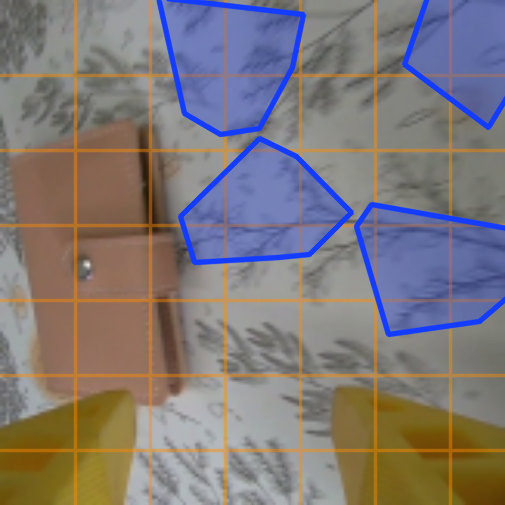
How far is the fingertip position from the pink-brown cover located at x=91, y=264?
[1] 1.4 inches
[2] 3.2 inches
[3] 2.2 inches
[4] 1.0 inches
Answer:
2
